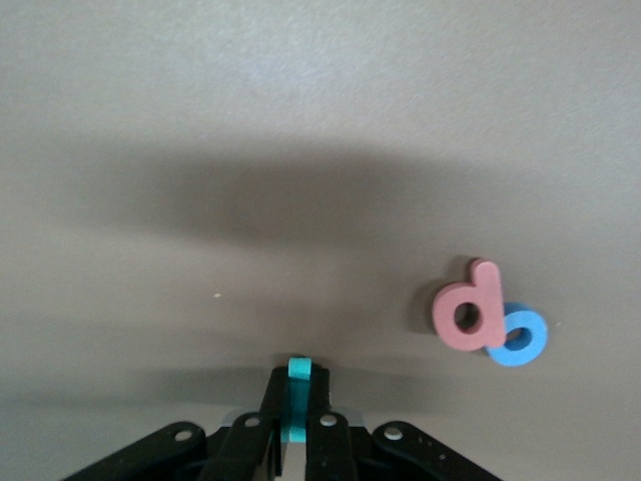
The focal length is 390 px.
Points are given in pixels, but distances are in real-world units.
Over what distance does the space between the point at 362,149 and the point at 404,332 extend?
7.2 centimetres

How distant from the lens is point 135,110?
12.2 centimetres

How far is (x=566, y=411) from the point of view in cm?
16.9

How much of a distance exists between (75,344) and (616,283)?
0.209 m

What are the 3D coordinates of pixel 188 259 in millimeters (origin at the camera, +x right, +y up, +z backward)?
(-48, -5, -137)

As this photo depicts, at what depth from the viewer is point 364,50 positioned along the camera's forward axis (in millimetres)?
121

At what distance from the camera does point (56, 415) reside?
5.97 inches

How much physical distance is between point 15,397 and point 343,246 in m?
0.138

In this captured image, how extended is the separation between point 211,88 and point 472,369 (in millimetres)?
144

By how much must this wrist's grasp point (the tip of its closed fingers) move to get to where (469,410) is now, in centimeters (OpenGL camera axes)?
(7.3, -0.9, -0.1)

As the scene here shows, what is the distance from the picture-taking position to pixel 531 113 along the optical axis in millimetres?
130

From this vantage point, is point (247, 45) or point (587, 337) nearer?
point (247, 45)

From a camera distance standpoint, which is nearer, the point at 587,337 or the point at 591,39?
the point at 591,39

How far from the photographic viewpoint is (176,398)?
15.3 centimetres

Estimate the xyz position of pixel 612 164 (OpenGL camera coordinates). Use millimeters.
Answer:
(103, 29, -137)

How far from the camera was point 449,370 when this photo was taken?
15.8 cm

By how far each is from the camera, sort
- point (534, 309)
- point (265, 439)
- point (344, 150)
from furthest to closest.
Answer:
point (534, 309) → point (344, 150) → point (265, 439)

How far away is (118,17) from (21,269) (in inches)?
3.55

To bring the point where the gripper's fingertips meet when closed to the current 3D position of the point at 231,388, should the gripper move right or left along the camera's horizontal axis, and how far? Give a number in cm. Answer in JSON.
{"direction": "left", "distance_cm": 2.6}

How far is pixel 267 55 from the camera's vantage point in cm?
12.0

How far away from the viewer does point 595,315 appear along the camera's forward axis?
0.509ft

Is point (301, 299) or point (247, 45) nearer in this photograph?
point (247, 45)

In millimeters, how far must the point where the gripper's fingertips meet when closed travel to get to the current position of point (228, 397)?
29

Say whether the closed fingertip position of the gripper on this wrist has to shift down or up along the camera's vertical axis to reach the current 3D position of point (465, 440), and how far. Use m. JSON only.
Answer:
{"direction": "down", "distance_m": 0.024}

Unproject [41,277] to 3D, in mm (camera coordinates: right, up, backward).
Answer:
(-99, -11, -135)

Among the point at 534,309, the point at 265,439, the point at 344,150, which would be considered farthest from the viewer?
the point at 534,309
